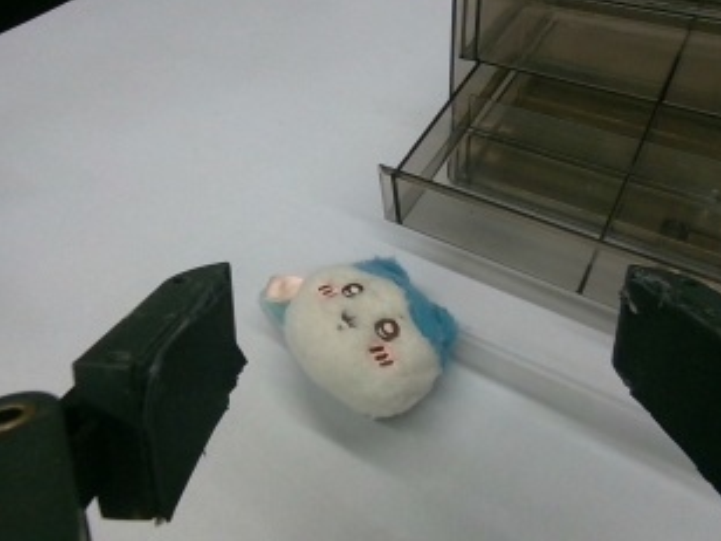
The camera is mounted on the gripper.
- Does the plush toy near (x=368, y=338) have a width larger than 4 cm?
- yes
- Please report the distance between the lens and the plush toy near (x=368, y=338).
- around 17 cm
